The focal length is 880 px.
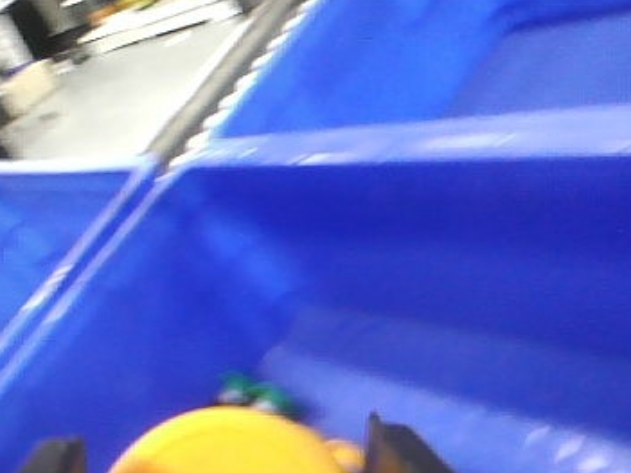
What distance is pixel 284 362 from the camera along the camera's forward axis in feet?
2.187

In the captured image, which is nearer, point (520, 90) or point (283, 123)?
point (283, 123)

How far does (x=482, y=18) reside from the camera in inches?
31.93

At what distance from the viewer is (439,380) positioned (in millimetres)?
574

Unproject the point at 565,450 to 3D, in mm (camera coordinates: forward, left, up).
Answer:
(493, -132, -114)

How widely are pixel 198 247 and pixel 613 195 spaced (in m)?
0.317

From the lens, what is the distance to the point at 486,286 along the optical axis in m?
0.525

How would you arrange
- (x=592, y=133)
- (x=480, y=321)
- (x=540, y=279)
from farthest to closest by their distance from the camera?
(x=480, y=321) → (x=540, y=279) → (x=592, y=133)

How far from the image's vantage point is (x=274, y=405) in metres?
0.594

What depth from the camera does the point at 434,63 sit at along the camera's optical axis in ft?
2.552

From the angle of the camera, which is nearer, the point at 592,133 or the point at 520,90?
the point at 592,133

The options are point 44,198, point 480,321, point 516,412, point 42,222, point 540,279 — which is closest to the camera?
point 540,279

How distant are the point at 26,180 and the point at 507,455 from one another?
1.876 feet

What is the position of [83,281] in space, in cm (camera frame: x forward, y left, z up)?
(58.5, 15.6, -3.0)

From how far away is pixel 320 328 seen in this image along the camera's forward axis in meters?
0.671

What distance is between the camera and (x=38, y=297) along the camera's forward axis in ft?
2.015

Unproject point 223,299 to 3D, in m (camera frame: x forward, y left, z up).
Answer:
(0.654, 0.068, -0.047)

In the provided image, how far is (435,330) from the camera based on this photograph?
23.76 inches

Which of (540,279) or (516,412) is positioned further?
(516,412)

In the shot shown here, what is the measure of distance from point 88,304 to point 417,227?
0.227 metres

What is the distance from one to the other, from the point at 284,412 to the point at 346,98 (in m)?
0.264

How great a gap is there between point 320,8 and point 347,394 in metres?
0.300

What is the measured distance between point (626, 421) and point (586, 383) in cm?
3.4
